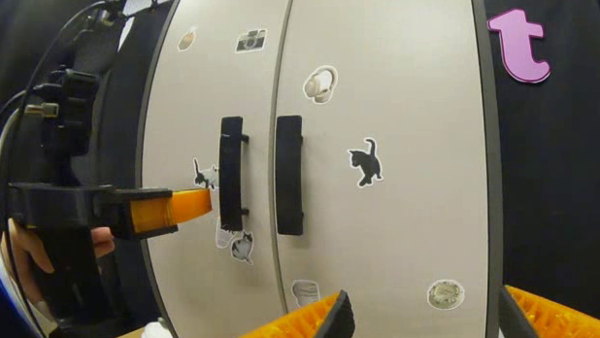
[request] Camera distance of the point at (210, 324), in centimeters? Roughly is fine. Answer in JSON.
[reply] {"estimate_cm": 43}
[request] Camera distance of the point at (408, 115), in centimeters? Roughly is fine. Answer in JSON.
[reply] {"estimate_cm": 33}
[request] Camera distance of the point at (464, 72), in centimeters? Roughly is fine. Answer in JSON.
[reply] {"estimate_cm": 31}
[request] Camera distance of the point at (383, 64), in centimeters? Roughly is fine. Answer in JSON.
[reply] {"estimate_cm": 35}
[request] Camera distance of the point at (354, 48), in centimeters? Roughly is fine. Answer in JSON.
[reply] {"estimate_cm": 36}
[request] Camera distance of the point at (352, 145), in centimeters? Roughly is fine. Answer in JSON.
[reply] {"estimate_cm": 35}
